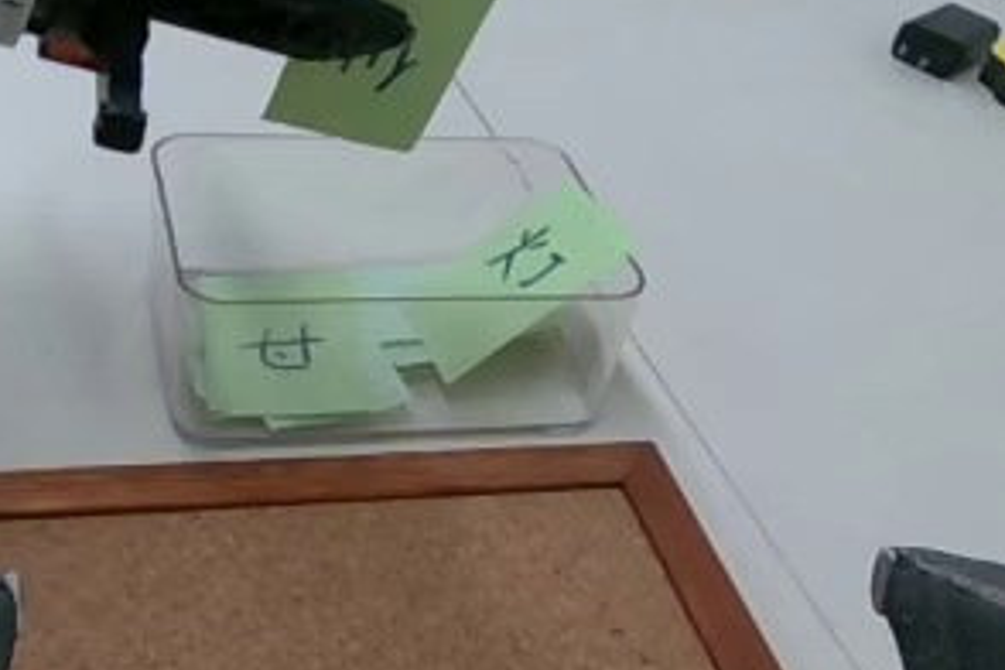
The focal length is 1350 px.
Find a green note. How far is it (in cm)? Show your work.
Location: (565, 240)
Opposite edges: (425, 343), (609, 212)
Size in the image = sqrt((609 - 425)**2 + (343 - 212)**2) = 226 px
True size ~ 7.6 cm
Distance = focal length * true size / size in the image = 1350 * 7.6 / 226 = 45.4 cm
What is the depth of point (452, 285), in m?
0.468
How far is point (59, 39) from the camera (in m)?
0.367
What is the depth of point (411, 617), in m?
0.362
